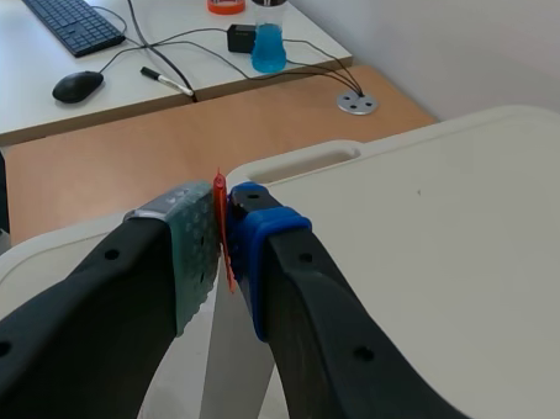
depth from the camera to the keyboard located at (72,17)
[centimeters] 104.0
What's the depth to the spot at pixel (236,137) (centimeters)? 79.0
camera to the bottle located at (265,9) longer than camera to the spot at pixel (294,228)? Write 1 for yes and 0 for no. 1
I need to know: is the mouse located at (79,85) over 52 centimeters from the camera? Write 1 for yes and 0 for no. 1
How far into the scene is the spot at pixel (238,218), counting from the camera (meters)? 0.116
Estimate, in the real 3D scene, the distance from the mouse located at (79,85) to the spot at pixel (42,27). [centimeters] 31.9
